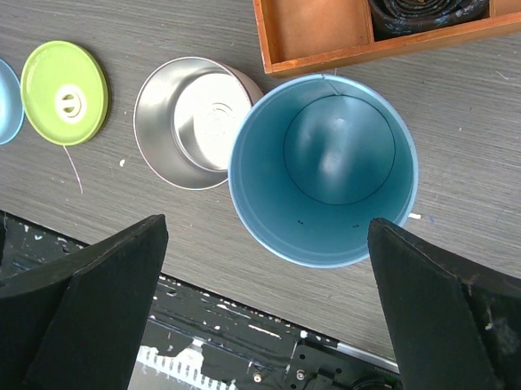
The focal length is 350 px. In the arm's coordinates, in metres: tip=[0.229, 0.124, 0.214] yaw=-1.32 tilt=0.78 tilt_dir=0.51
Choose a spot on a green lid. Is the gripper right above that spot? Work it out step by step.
Green lid: at (63, 81)
Going straight down, the gripper lands at: (320, 173)
Gap right in the image ≈ -0.288 m
Gap up in the image ≈ 0.098 m
Image right, in the arm's axes = (cos(yaw), sin(yaw)) = (cos(-1.32), sin(-1.32)) = (0.248, -0.969)
Image up, in the arm's axes = (-sin(yaw), cos(yaw)) = (0.969, 0.248)
Move = gap right × image right + gap up × image up = -0.288 × (0.248, -0.969) + 0.098 × (0.969, 0.248) = (0.024, 0.303) m
Goal = tip + move = (0.229, 0.124) + (0.024, 0.303) = (0.253, 0.427) m
Length of the move = √(0.024² + 0.303²) = 0.304 m
Lined up (within 0.02 m)? 0.304 ≥ 0.02, so no
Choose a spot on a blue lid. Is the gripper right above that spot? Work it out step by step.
Blue lid: at (7, 114)
Going straight down, the gripper lands at: (320, 173)
Gap right in the image ≈ -0.368 m
Gap up in the image ≈ 0.063 m
Image right, in the arm's axes = (cos(yaw), sin(yaw)) = (cos(-1.32), sin(-1.32)) = (0.248, -0.969)
Image up, in the arm's axes = (-sin(yaw), cos(yaw)) = (0.969, 0.248)
Move = gap right × image right + gap up × image up = -0.368 × (0.248, -0.969) + 0.063 × (0.969, 0.248) = (-0.030, 0.372) m
Goal = tip + move = (0.229, 0.124) + (-0.030, 0.372) = (0.199, 0.496) m
Length of the move = √((-0.030)² + 0.372²) = 0.373 m
Lined up (within 0.02 m)? 0.373 ≥ 0.02, so no
